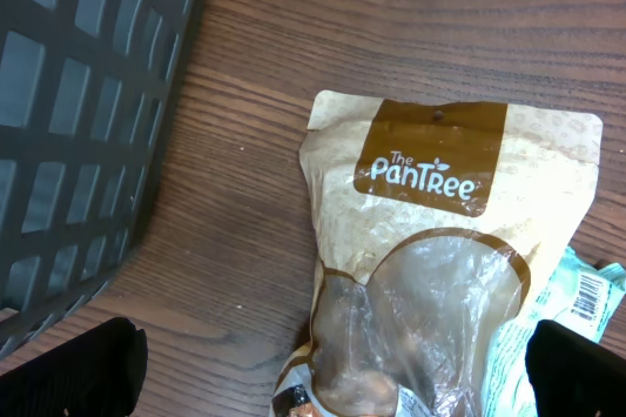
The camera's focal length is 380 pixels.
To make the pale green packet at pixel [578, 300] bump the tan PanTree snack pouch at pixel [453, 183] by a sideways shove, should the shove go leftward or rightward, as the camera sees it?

leftward

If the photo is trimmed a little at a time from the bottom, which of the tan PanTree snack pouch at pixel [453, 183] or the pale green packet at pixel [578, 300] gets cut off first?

the pale green packet

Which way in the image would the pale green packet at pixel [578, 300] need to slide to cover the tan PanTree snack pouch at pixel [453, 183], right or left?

left

